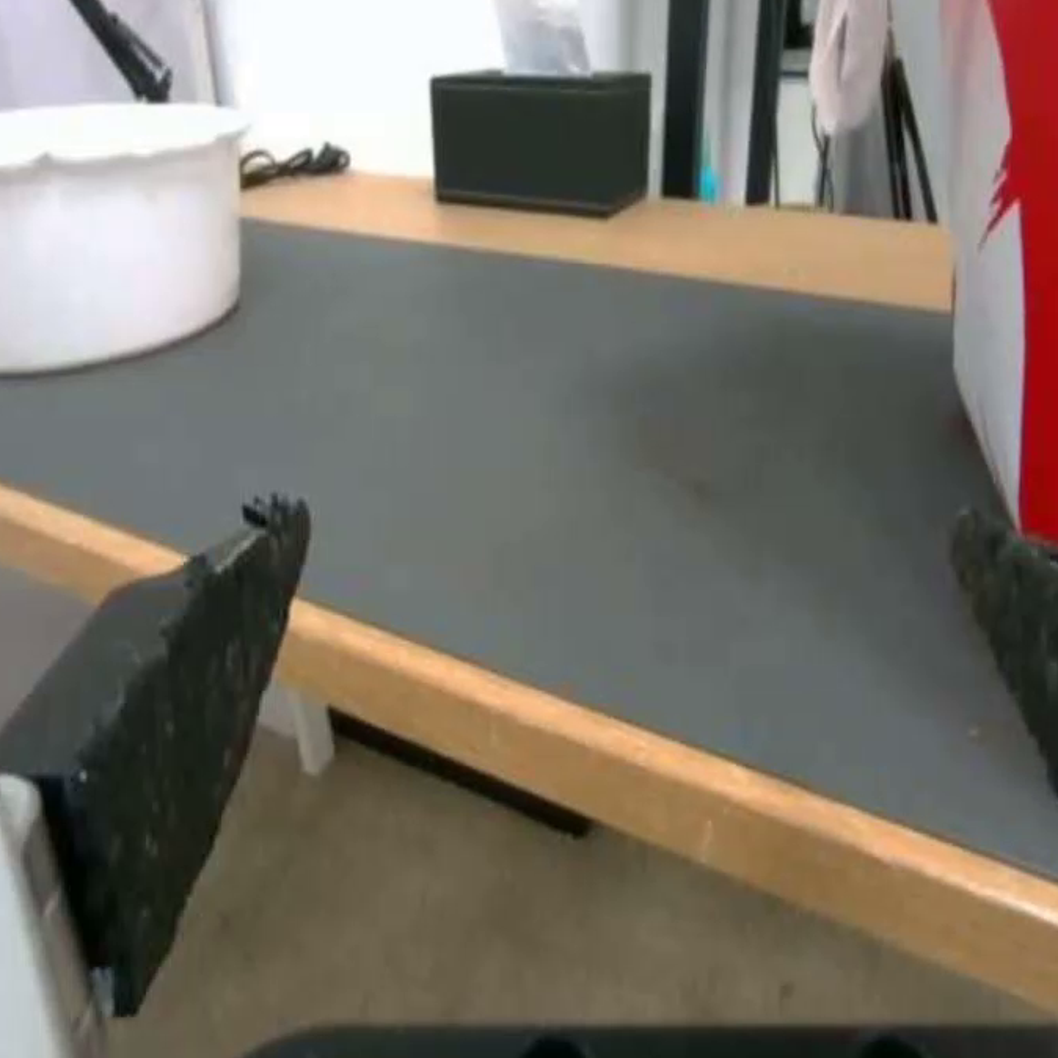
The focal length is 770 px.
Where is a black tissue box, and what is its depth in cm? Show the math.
Position in the image: (558, 145)
Edge pixels: (433, 142), (646, 144)
Span in pixels = sqrt((646 - 433)^2 + (144 - 142)^2) = 213 px
Actual span ≈ 22.3 cm
Depth = focal length * actual span / span in pixels = 770 * 22.3 / 213 = 80.6 cm
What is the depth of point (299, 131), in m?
1.033
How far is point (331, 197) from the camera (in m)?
0.858
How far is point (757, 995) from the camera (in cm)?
101.2
